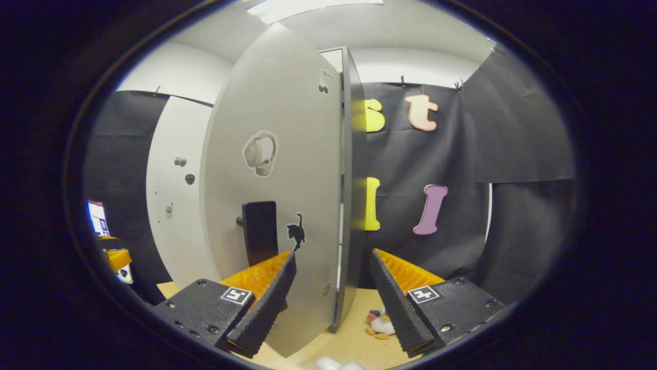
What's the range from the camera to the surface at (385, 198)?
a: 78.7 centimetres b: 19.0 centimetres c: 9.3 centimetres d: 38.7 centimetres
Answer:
a
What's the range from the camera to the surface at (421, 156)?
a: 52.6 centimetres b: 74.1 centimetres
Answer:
b
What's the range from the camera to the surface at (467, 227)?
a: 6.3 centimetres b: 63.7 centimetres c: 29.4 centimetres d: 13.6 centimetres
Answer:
b
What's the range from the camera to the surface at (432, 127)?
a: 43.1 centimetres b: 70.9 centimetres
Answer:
b
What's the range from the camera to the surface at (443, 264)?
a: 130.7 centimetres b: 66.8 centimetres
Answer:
b
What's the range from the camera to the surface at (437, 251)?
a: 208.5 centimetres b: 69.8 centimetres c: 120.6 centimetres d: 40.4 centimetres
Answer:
b
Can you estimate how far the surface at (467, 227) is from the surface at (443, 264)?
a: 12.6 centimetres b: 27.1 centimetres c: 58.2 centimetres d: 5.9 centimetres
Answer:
b
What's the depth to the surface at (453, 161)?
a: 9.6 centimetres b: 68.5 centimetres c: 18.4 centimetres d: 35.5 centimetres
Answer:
b
